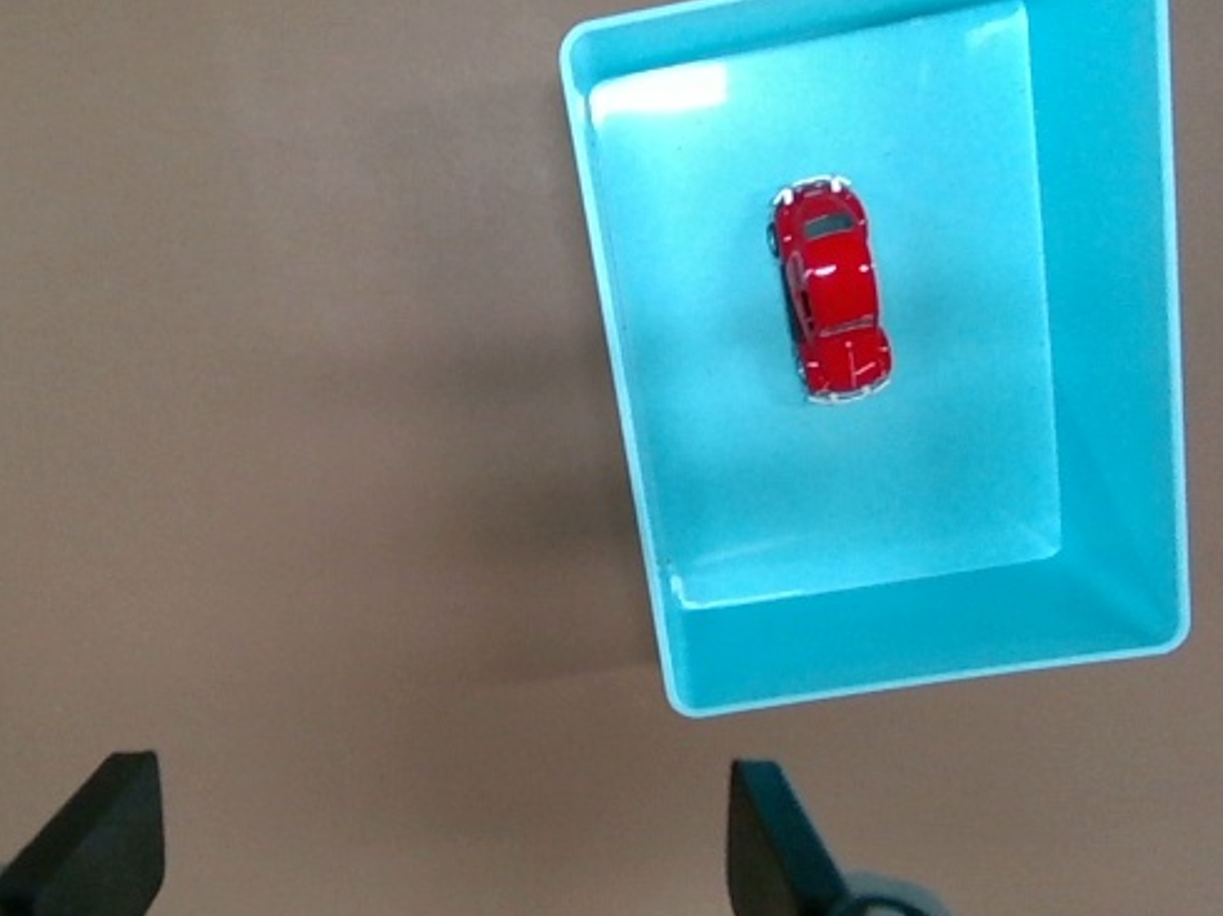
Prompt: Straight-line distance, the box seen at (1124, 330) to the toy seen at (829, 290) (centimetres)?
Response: They're about 13.3 centimetres apart.

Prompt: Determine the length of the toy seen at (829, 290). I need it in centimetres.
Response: Looks like 11.1 centimetres.

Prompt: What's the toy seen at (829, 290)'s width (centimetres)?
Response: Looks like 4.2 centimetres.

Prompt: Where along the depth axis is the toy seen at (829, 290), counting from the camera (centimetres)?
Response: 47.3 centimetres, roughly.

